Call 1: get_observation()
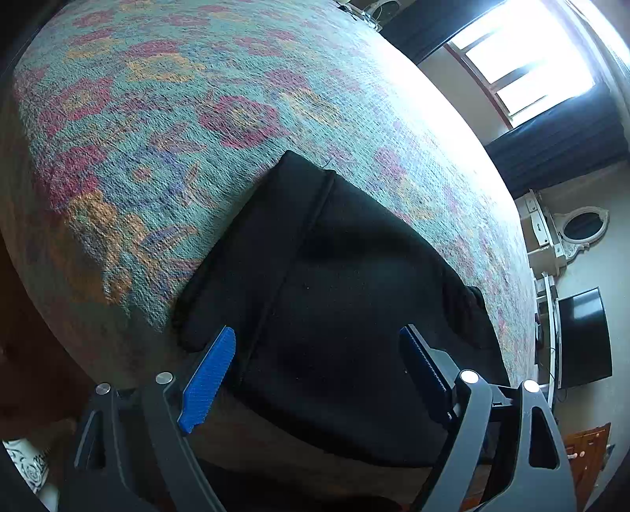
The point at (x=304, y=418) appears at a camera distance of 4.3 inches.
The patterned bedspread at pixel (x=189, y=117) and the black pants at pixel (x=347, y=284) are 6.9 inches apart.
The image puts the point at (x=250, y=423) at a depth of 4.7 inches.
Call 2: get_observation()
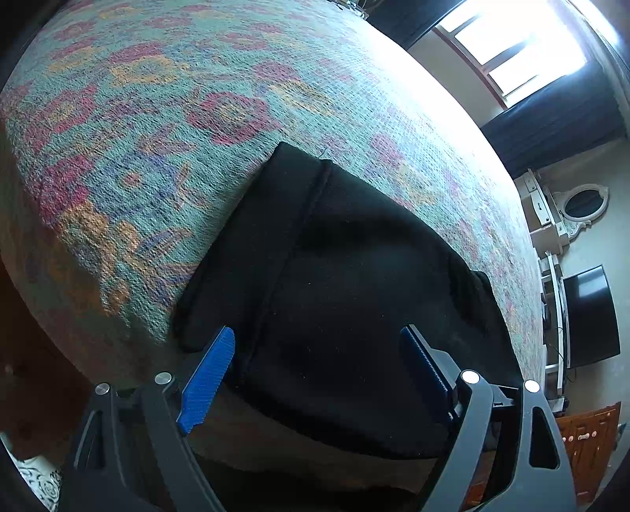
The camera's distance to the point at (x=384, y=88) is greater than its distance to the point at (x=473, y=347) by 5.8 inches.
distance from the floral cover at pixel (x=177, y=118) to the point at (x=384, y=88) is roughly 16.0 inches
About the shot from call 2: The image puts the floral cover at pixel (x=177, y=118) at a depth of 5.4 inches.
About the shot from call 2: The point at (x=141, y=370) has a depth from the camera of 3.7 inches.
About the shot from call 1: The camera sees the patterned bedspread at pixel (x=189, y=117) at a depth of 5.8 inches.
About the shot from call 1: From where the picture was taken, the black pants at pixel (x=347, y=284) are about 5.9 inches away.
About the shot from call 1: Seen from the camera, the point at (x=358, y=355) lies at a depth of 5.5 inches.
